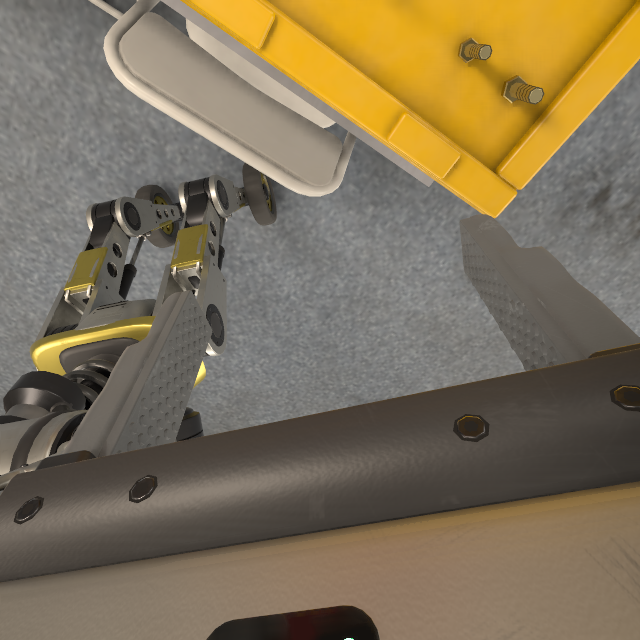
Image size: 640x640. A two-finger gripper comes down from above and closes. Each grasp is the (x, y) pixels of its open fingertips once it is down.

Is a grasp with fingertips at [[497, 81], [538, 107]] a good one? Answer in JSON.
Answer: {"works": true}

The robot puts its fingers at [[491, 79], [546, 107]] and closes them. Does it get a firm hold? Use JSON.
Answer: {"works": true}

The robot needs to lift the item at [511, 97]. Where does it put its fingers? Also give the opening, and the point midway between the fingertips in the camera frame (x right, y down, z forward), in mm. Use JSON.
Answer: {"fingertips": [[508, 112], [528, 68]], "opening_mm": 35, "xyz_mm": [171, -198, 360]}

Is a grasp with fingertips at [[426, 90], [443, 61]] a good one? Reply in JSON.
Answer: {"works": false, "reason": "misses"}

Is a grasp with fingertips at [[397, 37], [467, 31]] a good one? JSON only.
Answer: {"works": false, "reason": "finger_hits_object"}

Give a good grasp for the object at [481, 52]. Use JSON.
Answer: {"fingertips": [[462, 65], [481, 34]]}

